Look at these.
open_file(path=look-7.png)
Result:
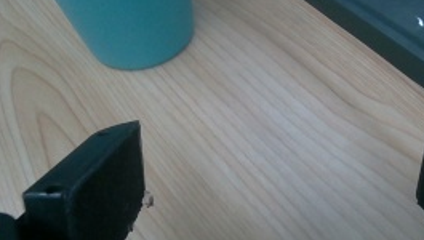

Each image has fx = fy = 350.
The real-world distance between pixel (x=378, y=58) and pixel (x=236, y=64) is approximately 2.9 in.
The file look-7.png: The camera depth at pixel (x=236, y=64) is 7.2 in.
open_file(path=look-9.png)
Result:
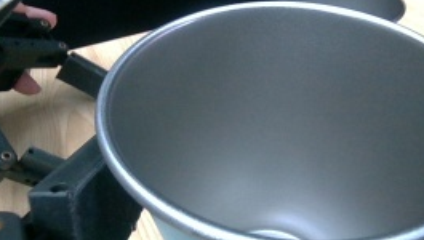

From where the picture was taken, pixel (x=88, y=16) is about 36.9 in away.
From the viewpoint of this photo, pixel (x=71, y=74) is 10.7 in away.
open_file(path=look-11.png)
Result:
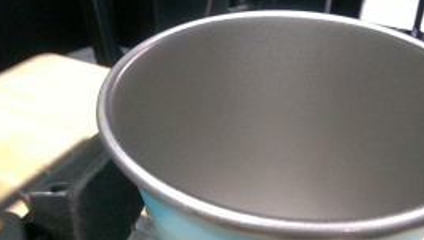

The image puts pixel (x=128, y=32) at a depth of 59.4 in.
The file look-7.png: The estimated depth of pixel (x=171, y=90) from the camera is 6.9 in.
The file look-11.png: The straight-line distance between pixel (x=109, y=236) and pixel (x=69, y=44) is 59.2 in.
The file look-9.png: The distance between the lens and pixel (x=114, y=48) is 13.8 in.
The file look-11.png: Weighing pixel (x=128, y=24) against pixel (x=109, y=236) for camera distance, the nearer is pixel (x=109, y=236).
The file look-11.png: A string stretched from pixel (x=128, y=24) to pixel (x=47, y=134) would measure 45.1 in.
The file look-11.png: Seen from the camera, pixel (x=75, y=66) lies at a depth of 22.1 in.
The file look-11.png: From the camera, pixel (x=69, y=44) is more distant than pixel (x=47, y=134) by 40.1 in.
